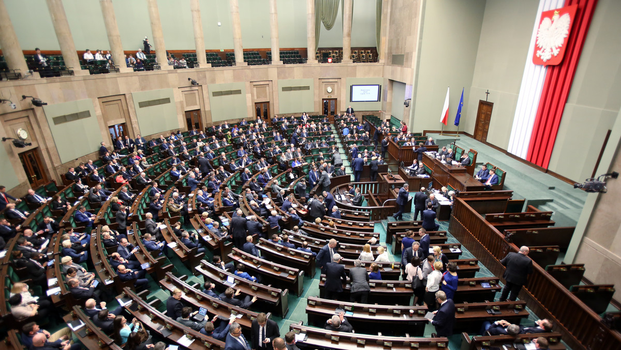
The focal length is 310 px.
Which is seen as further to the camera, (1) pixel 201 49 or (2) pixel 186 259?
(1) pixel 201 49

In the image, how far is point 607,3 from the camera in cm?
884

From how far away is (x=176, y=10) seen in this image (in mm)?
19953

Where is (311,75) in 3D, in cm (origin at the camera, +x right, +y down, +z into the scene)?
(9, -691, 2147)

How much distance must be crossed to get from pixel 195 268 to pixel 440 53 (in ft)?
51.5

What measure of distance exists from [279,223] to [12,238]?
19.8 ft

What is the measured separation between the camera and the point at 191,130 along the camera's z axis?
18.1 m

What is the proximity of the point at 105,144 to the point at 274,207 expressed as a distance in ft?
31.5

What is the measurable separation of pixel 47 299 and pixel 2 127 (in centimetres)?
732

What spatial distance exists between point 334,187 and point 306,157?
97.1 inches

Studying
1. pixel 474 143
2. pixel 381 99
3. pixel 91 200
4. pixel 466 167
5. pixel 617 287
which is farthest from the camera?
pixel 381 99

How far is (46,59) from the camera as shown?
12305mm

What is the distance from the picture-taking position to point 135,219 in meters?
8.27

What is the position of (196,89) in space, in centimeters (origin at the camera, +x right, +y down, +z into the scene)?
(-665, -498, 1811)

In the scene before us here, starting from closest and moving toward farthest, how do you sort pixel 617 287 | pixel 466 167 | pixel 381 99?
1. pixel 617 287
2. pixel 466 167
3. pixel 381 99

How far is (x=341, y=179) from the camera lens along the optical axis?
40.9 ft

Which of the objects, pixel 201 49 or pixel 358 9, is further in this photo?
pixel 358 9

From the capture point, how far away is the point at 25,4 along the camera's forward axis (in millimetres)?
14266

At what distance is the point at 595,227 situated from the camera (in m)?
6.68

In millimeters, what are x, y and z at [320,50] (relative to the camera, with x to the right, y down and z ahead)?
(740, -9616, 23906)

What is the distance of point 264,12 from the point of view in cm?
2278

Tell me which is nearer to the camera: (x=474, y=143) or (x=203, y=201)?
(x=203, y=201)

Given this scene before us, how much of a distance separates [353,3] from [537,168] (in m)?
17.9
